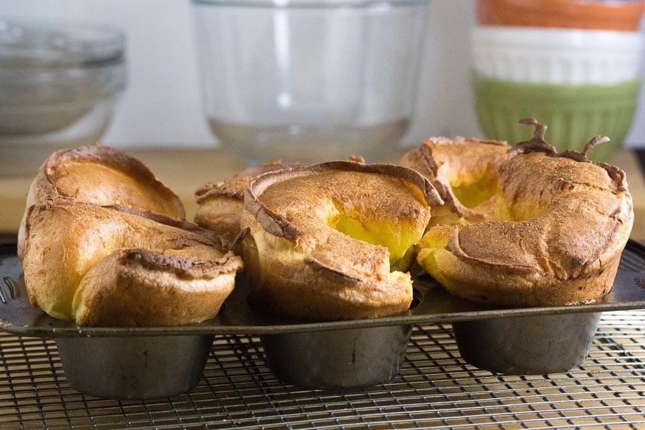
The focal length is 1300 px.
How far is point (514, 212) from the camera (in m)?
0.647
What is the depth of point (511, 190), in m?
0.653
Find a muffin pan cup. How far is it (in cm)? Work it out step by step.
Location: (134, 365)
Edges: (63, 367), (205, 363)
Apparent size = sqrt((205 - 63)**2 + (367 - 363)**2) = 142 px
Actual size ~ 6.3 cm
Distance from the camera = focal length * actual size / apparent size = 1300 * 6.3 / 142 = 57.7 cm
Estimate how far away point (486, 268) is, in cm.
59.0
